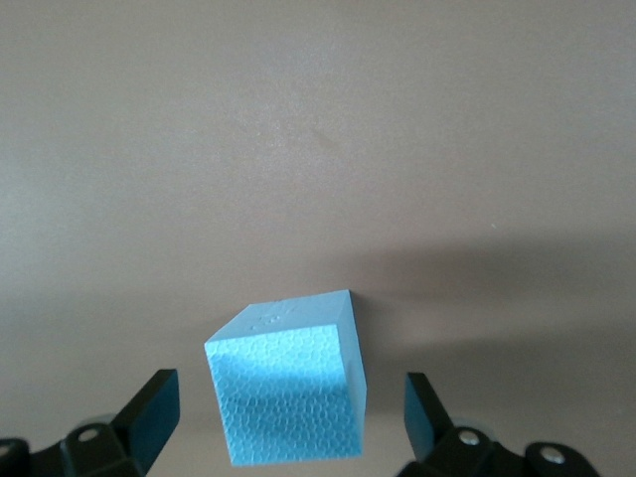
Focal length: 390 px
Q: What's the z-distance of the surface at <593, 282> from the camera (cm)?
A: 18.9 cm
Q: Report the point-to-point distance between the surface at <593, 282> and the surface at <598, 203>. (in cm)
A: 3.9 cm
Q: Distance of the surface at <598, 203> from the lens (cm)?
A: 18.5 cm
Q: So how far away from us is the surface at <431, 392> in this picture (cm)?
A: 13.0 cm
